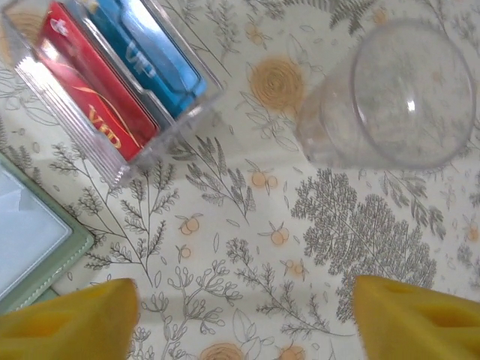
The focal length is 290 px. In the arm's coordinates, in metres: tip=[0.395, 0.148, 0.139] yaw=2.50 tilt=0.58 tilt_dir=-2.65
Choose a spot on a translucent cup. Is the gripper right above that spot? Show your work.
Translucent cup: pixel (397, 97)
Spot straight below the gripper: (198, 242)
Gap right in the picture ≈ 0.142 m
Gap up in the picture ≈ 0.105 m
Picture right, in the arm's axes = (cos(yaw), sin(yaw)) = (cos(2.50), sin(2.50)) = (-0.801, 0.598)
Picture up, in the arm's axes = (-sin(yaw), cos(yaw)) = (-0.598, -0.801)
Move = gap right × picture right + gap up × picture up = 0.142 × (-0.801, 0.598) + 0.105 × (-0.598, -0.801) = (-0.177, 0.001) m
New position = tip + move = (0.395, 0.148) + (-0.177, 0.001) = (0.218, 0.149) m
Length of the move = √((-0.177)² + 0.001²) = 0.177 m
Lined up (within 0.02 m)? 0.177 ≥ 0.02, so no
